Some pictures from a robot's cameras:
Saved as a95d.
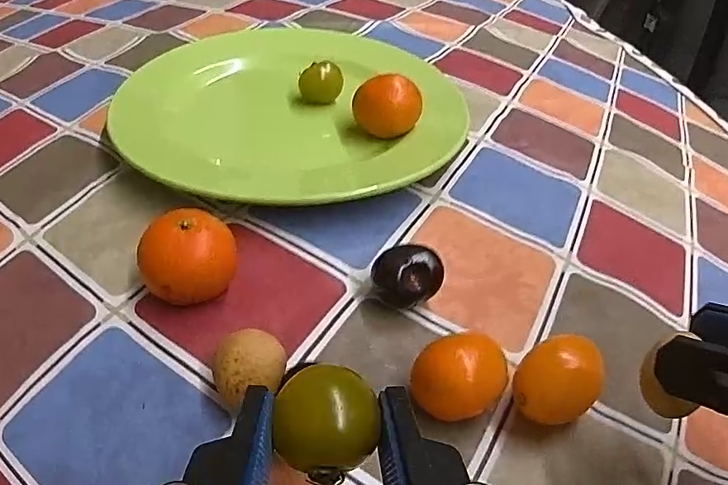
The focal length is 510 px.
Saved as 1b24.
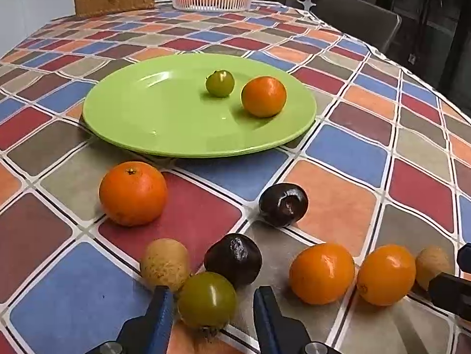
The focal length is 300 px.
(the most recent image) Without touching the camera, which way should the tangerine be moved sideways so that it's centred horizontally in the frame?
right
